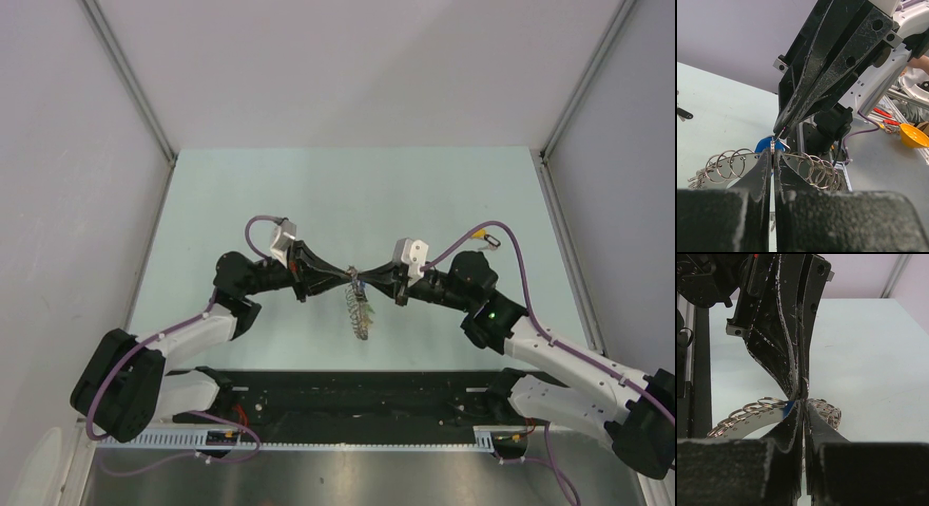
the black-tagged key @ (684, 112) L/R of the gripper: Left.
the black-tagged key @ (684, 112) ahead of fingertips along the gripper's axis: 269 millimetres.
